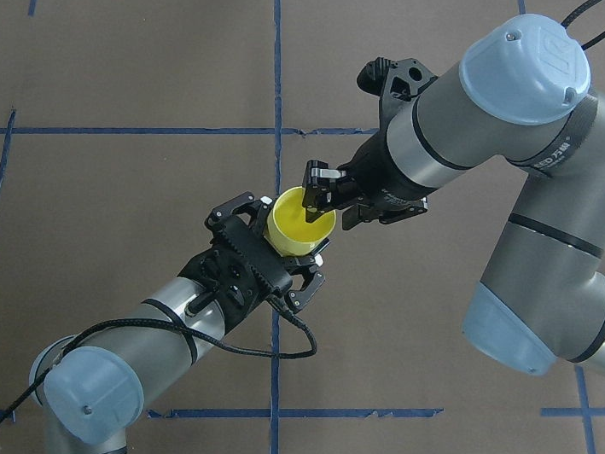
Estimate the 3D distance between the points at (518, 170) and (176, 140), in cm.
50.9
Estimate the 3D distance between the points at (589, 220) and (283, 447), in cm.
47.6
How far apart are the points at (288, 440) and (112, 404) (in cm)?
33.3
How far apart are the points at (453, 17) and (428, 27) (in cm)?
4.5
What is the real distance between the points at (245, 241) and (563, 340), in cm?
26.8
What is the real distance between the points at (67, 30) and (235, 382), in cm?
61.4
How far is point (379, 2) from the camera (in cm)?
98.1
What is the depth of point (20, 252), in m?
0.83
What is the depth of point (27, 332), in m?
0.79
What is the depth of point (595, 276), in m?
0.46
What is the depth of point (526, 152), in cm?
44.0
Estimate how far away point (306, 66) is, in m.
0.94
